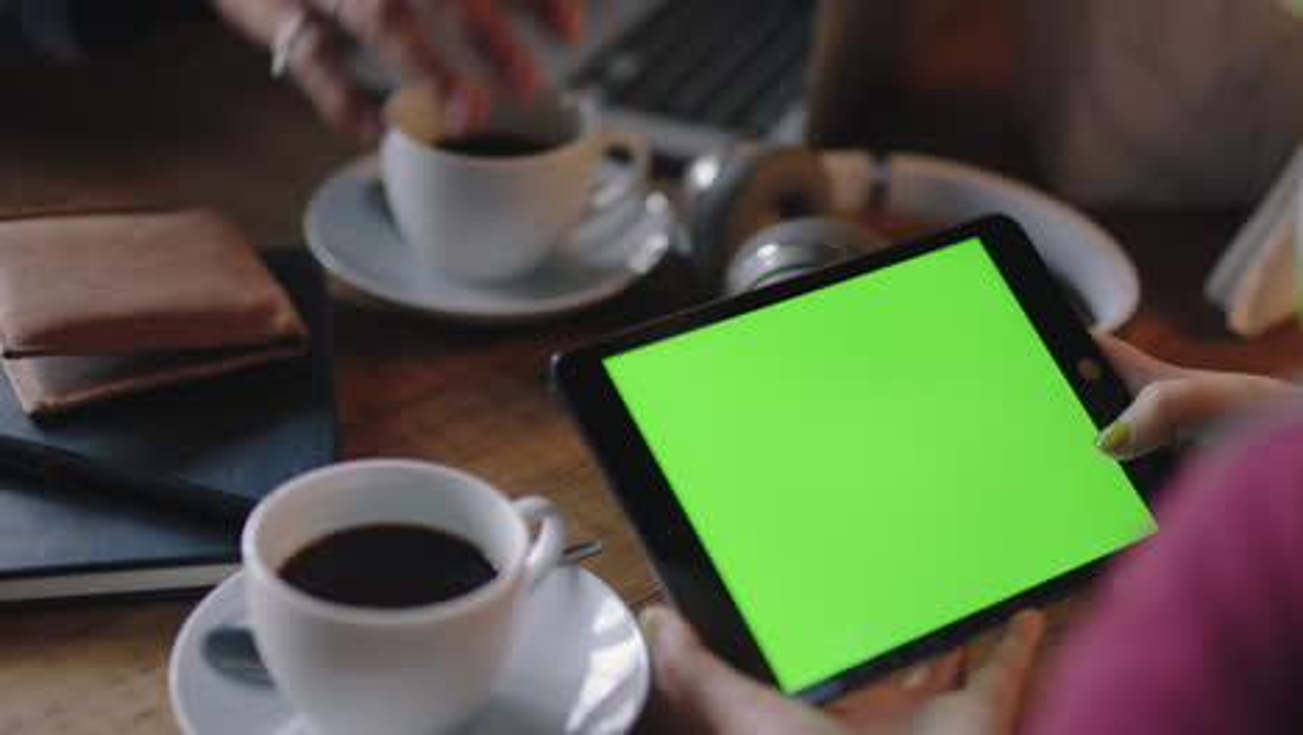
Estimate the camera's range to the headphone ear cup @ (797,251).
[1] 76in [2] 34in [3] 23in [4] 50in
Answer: 2
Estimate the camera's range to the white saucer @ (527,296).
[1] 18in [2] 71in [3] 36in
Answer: 3
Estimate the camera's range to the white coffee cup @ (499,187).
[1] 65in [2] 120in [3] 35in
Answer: 3
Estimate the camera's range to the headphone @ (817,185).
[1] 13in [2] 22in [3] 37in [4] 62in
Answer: 3
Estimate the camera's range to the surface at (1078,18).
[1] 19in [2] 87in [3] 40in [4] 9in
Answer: 3
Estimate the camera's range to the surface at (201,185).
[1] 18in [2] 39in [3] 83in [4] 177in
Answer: 2
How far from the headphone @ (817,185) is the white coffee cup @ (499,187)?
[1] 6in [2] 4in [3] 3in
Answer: 1
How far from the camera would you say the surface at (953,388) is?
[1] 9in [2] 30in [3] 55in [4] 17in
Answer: 2
